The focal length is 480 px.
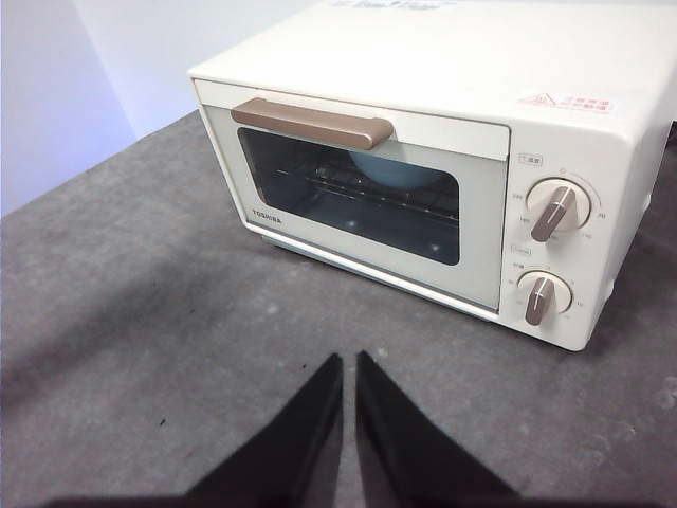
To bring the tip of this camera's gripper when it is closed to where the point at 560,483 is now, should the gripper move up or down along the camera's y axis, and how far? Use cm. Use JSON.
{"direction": "down", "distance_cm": 12.0}

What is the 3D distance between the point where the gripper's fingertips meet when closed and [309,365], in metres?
0.299

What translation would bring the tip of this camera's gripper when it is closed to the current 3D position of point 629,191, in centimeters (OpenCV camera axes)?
(15.8, -6.4, 14.6)

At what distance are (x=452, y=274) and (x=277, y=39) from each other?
0.271m

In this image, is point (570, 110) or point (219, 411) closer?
point (570, 110)

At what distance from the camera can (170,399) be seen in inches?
16.09

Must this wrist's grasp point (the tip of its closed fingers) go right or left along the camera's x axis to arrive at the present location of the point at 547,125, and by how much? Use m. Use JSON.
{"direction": "right", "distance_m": 0.108}

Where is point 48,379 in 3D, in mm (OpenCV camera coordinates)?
(-279, 119, 448)

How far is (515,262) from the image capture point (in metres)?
0.331

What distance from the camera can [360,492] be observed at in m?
0.327

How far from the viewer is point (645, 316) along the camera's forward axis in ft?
1.303

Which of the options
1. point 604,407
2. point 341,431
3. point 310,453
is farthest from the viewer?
point 604,407

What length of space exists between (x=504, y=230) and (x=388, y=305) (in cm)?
16.0

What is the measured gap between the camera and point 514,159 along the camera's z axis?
0.283m

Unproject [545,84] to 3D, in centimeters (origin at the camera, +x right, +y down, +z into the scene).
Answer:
(12.0, -10.2, 29.1)

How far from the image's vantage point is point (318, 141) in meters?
0.342

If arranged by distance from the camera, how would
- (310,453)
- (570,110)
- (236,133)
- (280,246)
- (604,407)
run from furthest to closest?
(280,246) → (236,133) → (604,407) → (570,110) → (310,453)

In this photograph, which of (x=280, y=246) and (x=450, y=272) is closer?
(x=450, y=272)

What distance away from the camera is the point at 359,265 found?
453 millimetres

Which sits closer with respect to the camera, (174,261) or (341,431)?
(341,431)

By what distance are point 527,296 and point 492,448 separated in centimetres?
10.9

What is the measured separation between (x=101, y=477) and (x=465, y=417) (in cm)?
27.9

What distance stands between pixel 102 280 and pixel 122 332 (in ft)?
0.331

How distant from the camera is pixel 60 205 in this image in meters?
0.698

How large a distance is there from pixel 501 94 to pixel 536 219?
79 millimetres

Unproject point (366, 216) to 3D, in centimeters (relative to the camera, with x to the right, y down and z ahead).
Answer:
(1.7, -3.2, 41.6)

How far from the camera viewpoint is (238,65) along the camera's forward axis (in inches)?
16.42
